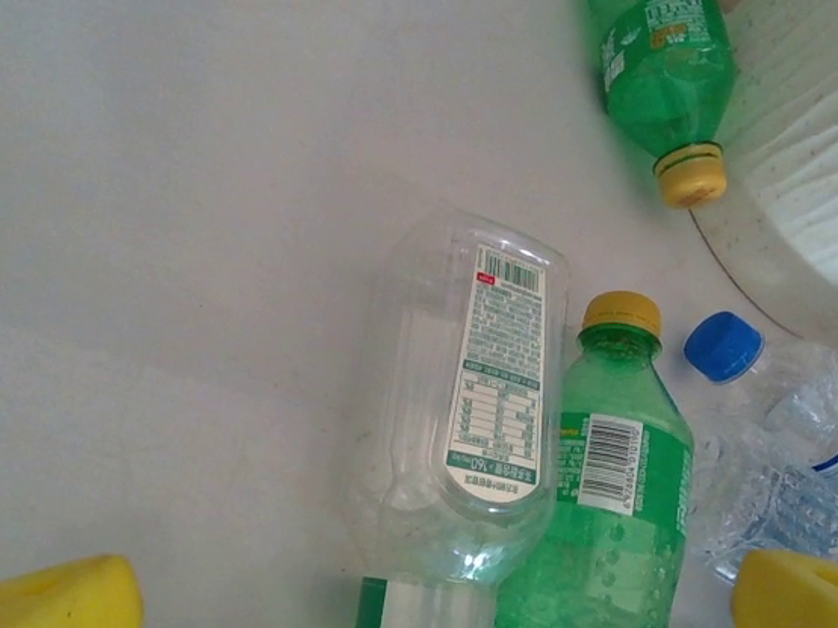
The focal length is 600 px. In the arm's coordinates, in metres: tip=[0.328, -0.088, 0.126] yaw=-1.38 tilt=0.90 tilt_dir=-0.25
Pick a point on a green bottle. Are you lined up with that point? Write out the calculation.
Green bottle: pixel (663, 49)
Where the gripper would land if it went straight down: (268, 577)
Error right in the image ≈ 0.154 m
Error up in the image ≈ 0.234 m
Image right, in the arm's axes = (cos(yaw), sin(yaw)) = (cos(-1.38), sin(-1.38)) = (0.190, -0.982)
Image up, in the arm's axes = (-sin(yaw), cos(yaw)) = (0.982, 0.190)
Move = error right * image right + error up * image up = 0.154 * (0.190, -0.982) + 0.234 * (0.982, 0.190) = (0.259, -0.107) m
Goal = tip + move = (0.328, -0.088) + (0.259, -0.107) = (0.587, -0.195) m
Length of the move = sqrt(0.259^2 + (-0.107)^2) = 0.280 m
Lined up (within 0.02 m)? 0.280 >= 0.02, so no
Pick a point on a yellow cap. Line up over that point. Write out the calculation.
Yellow cap: pixel (690, 173)
Where the gripper would land if it went straight down: (268, 577)
Error right in the image ≈ 0.177 m
Error up in the image ≈ 0.181 m
Image right, in the arm's axes = (cos(yaw), sin(yaw)) = (cos(-1.38), sin(-1.38)) = (0.190, -0.982)
Image up, in the arm's axes = (-sin(yaw), cos(yaw)) = (0.982, 0.190)
Move = error right * image right + error up * image up = 0.177 * (0.190, -0.982) + 0.181 * (0.982, 0.190) = (0.211, -0.139) m
Goal = tip + move = (0.328, -0.088) + (0.211, -0.139) = (0.539, -0.227) m
Length of the move = sqrt(0.211^2 + (-0.139)^2) = 0.253 m
Lined up already (within 0.02 m)? 0.253 >= 0.02, so no
